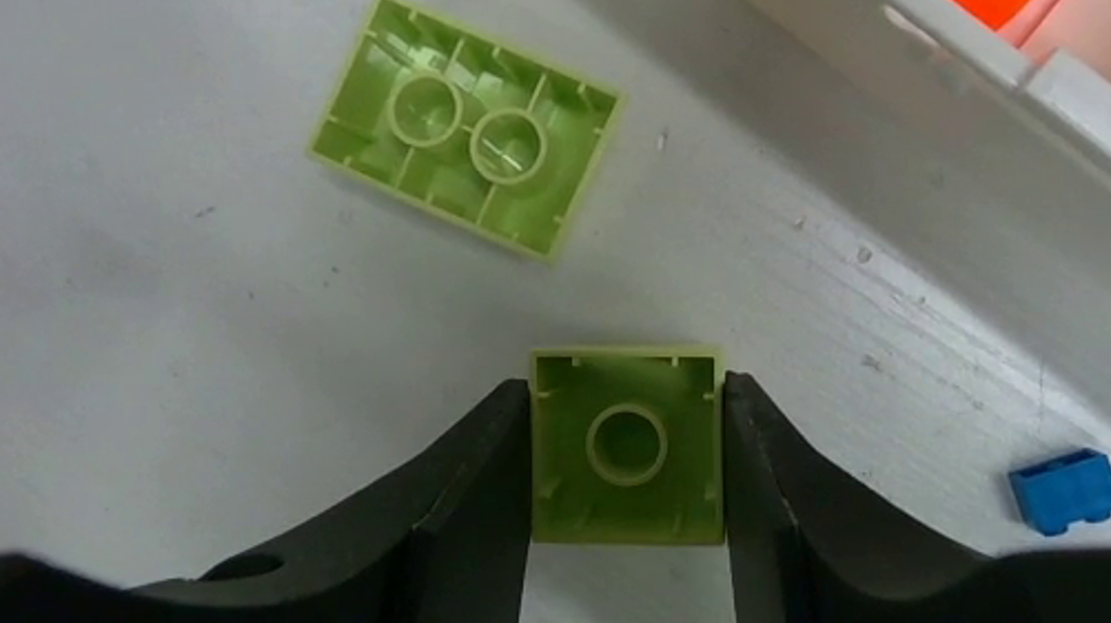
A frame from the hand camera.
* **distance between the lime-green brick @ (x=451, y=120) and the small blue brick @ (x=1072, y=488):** 13 centimeters
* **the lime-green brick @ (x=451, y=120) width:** 3 centimeters
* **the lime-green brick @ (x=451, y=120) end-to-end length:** 5 centimeters
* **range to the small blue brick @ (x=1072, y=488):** 15 centimeters
